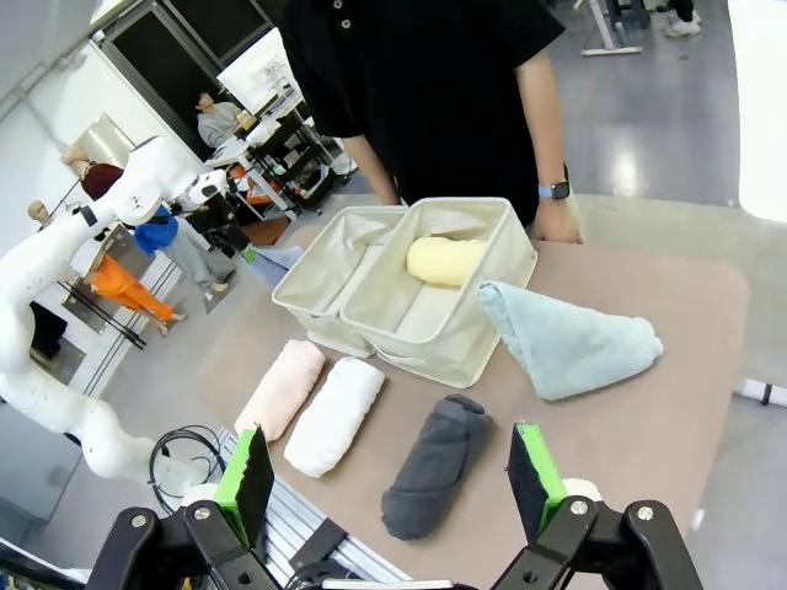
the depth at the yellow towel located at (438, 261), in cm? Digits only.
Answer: 77.1
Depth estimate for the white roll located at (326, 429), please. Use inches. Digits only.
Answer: 27.4
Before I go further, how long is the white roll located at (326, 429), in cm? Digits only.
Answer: 20.9
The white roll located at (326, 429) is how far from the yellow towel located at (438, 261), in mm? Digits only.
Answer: 340
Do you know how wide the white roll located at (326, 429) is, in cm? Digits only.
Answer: 8.6
